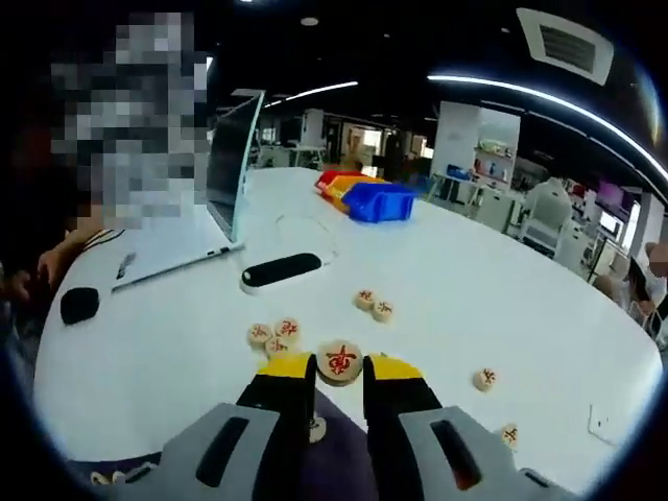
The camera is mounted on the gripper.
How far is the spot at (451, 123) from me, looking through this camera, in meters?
3.904
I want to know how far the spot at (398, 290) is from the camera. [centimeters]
30.6
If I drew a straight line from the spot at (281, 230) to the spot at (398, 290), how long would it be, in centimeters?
27.3
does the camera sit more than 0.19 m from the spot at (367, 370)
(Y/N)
N.
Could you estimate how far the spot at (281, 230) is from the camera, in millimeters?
451
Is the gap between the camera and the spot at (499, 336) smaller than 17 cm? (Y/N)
N.
